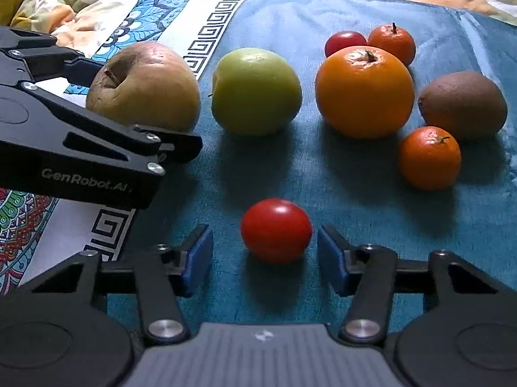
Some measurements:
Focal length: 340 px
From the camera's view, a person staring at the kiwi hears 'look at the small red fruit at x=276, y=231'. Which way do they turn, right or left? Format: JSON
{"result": "left"}
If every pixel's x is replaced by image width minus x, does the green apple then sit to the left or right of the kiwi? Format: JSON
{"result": "right"}
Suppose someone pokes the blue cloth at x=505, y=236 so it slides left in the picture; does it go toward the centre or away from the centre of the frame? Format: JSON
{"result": "toward the centre"}
